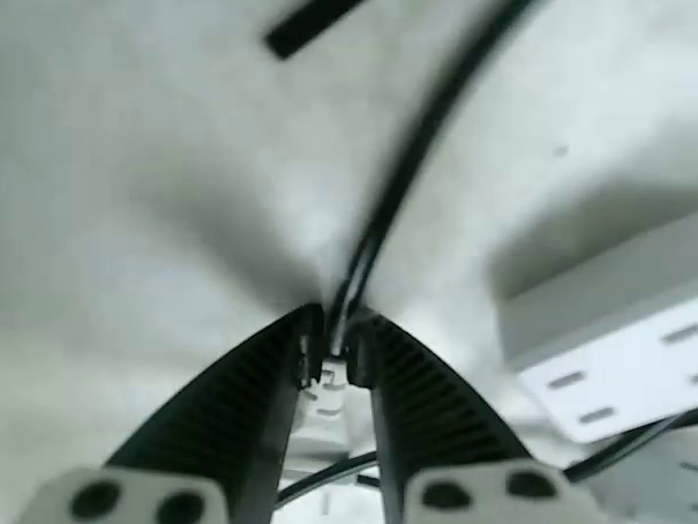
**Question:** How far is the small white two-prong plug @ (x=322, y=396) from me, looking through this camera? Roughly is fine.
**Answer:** 5 in

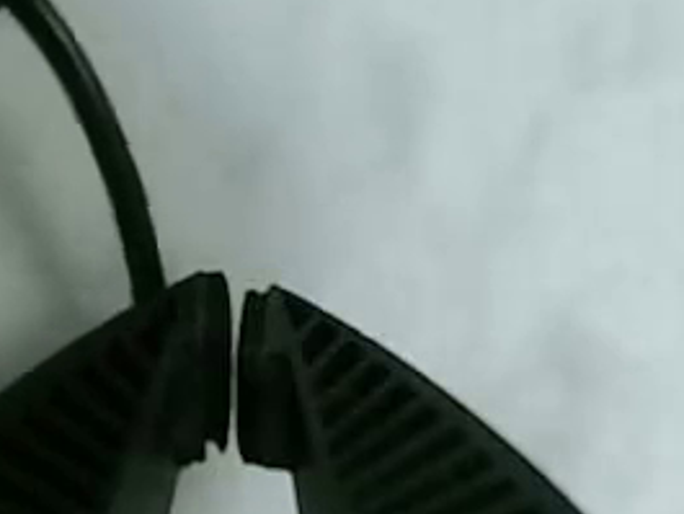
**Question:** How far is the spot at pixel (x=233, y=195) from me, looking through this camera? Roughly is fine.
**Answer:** 5 in

